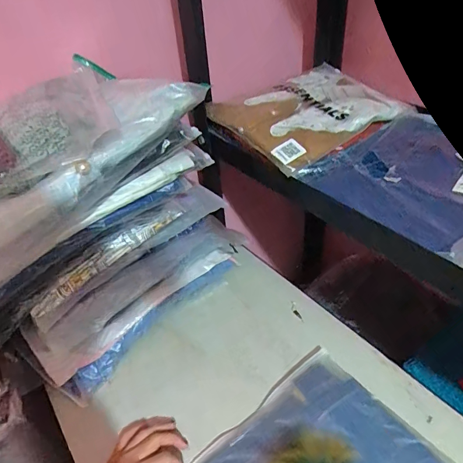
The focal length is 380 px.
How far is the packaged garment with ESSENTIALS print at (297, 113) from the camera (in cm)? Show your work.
Opposite edges: (206, 105), (415, 110)
Physical size ≈ 43.1 cm
Size in the image = sqrt((415 - 206)^2 + (110 - 105)^2) = 209 px
Distance = focal length * physical size / size in the image = 380 * 43.1 / 209 = 78.4 cm
